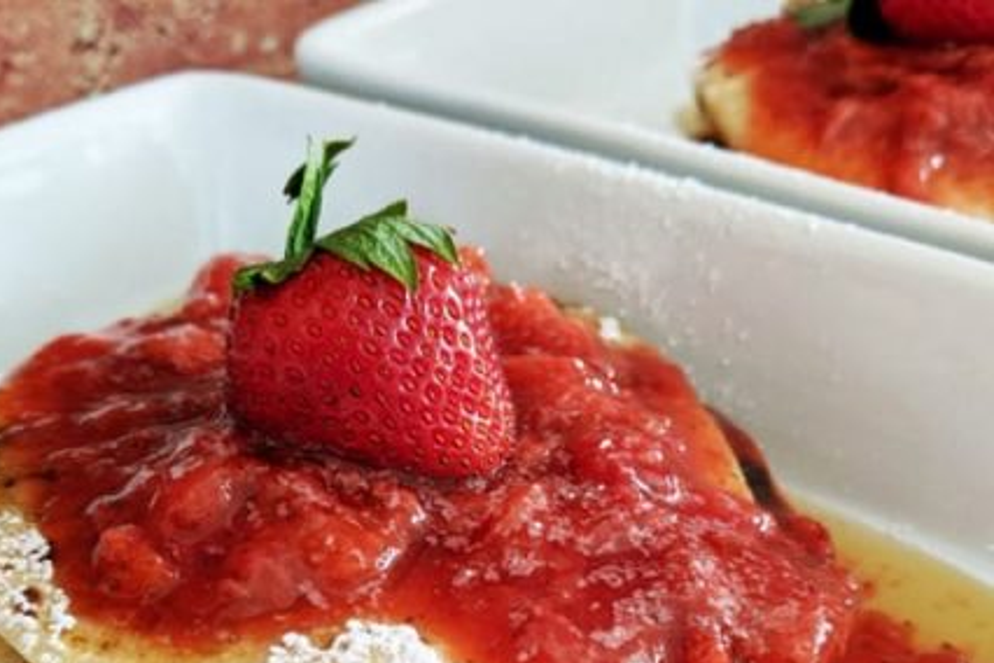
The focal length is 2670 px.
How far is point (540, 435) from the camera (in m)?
0.339
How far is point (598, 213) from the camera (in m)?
0.428
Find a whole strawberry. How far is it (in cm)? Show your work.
Pixel: (369, 342)
Endpoints: (288, 183), (488, 470)
Size in pixels = sqrt((488 - 288)**2 + (470 - 183)**2) = 350 px
True size ~ 4.3 cm
Distance from the camera = focal length * true size / size in pixels = 2670 * 4.3 / 350 = 32.8 cm
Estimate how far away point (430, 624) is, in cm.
31.2
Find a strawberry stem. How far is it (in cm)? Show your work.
Pixel: (348, 241)
Endpoints: (290, 225), (456, 246)
Size in pixels = sqrt((456 - 290)**2 + (246 - 225)**2) = 167 px
True size ~ 2.0 cm
Distance from the camera = focal length * true size / size in pixels = 2670 * 2.0 / 167 = 32.0 cm
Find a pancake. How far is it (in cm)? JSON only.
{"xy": [453, 612], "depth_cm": 31.3}
